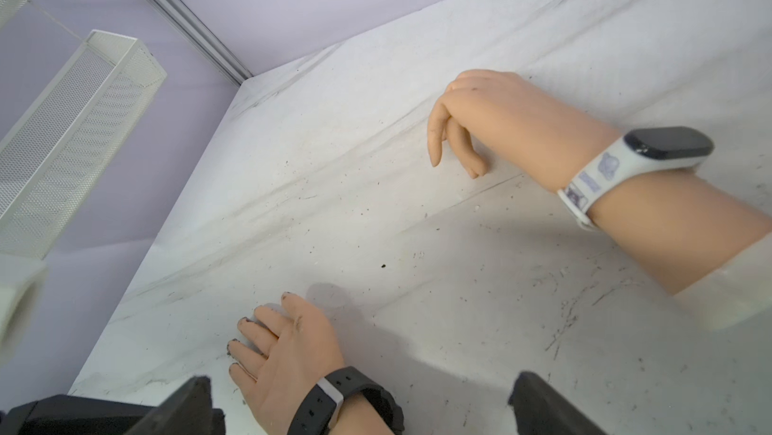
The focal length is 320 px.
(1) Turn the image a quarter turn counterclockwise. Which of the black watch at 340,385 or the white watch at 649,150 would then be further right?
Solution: the black watch
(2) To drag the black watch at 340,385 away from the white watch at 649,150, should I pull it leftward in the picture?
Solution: yes
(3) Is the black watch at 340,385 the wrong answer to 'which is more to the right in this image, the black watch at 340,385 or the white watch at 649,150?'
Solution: yes
